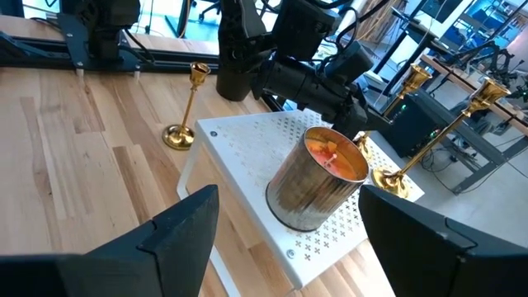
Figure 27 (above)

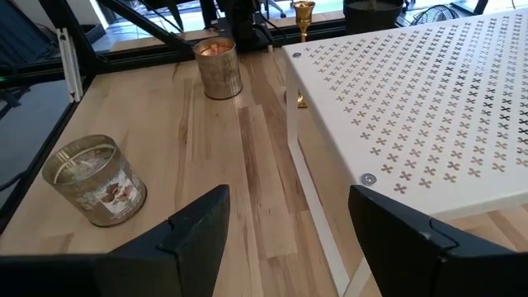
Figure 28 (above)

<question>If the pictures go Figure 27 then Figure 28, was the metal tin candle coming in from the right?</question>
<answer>yes</answer>
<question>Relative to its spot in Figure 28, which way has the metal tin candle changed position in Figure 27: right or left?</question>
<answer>right</answer>
